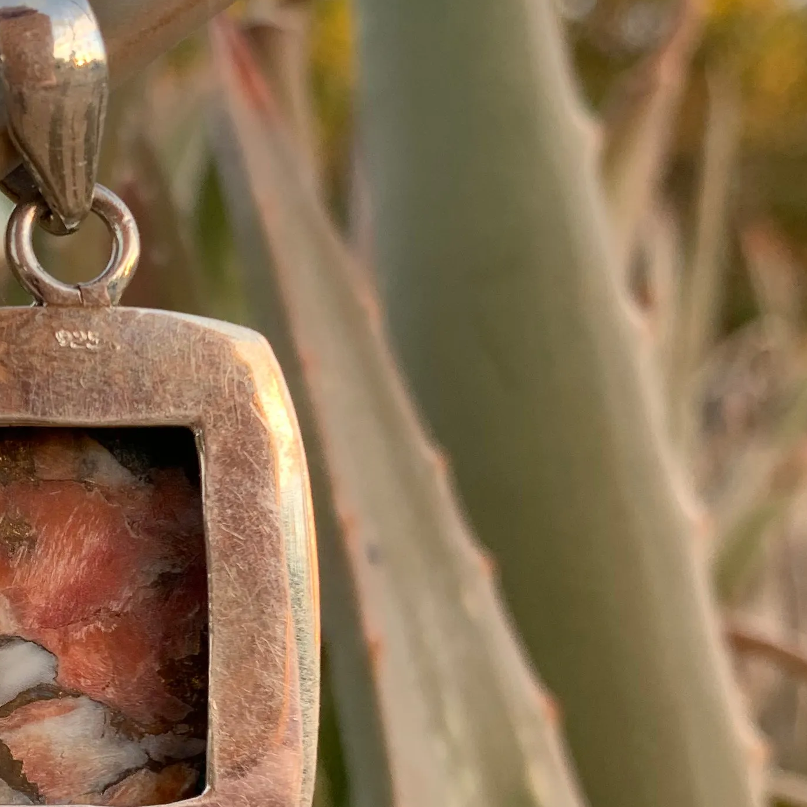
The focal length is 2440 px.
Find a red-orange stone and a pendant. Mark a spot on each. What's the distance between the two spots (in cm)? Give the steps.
Red-orange stone: at (84, 612), depth ≈ 13.0 cm
Pendant: at (74, 558), depth ≈ 13.0 cm
Offset across the image ≈ 0.3 cm
Depth offset = 13.0 - 13.0 = 0.0 cm
Straight-line distance = √(offset across the image² + depth offset²) = √(0.3² + 0.0²) = 0.3 cm
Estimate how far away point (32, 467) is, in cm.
12.9
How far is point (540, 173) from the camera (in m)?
0.17
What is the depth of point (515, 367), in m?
0.17
